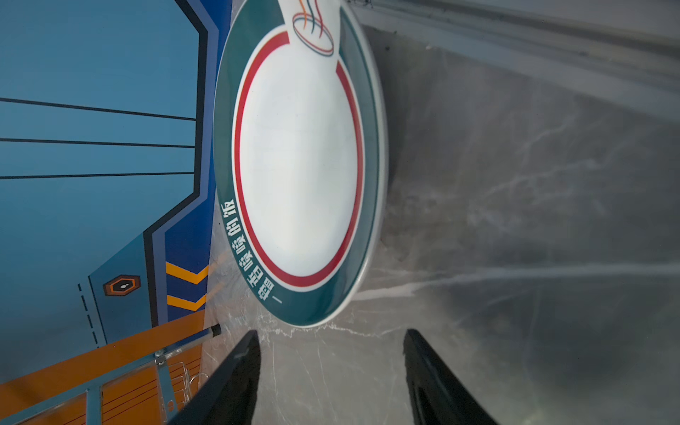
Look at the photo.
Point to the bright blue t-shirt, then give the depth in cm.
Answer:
Not in frame
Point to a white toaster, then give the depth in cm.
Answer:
Not in view
Point to the teal-rimmed plate.
Answer:
[298, 165]
